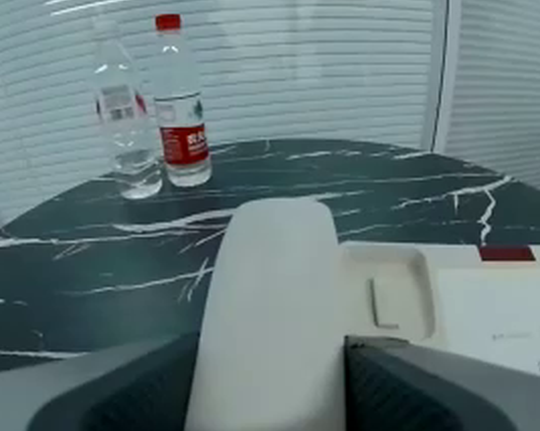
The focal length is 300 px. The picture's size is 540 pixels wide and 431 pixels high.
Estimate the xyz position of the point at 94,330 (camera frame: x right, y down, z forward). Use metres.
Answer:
(-0.134, 0.091, 0.211)

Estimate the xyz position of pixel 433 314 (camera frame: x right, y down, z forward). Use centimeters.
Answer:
(8.2, 5.1, 14.1)

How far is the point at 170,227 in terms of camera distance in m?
0.330

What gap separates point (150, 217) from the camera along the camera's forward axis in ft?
1.151

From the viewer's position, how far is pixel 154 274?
26.6cm

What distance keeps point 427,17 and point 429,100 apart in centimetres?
17.8

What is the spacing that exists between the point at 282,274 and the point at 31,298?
25.6cm

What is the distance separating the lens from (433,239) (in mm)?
287

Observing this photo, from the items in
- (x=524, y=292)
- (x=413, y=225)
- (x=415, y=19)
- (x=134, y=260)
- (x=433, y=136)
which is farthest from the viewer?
(x=433, y=136)

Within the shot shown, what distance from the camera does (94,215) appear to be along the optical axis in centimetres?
35.7

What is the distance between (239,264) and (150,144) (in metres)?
0.308

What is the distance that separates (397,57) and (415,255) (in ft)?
1.767

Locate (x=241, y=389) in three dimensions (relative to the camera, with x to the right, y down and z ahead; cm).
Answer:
(-1.0, 6.1, 10.0)

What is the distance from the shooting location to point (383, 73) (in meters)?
0.559

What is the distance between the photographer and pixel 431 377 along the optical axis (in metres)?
0.070

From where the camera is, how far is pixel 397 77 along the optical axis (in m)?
0.566

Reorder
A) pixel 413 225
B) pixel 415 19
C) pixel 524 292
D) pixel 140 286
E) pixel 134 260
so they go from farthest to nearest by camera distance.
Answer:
1. pixel 415 19
2. pixel 413 225
3. pixel 134 260
4. pixel 140 286
5. pixel 524 292

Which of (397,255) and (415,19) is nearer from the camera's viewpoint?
(397,255)

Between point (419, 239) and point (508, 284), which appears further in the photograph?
point (419, 239)

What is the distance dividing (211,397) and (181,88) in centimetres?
34.4

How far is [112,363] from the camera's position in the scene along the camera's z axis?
80mm

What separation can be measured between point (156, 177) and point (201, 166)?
0.062 meters
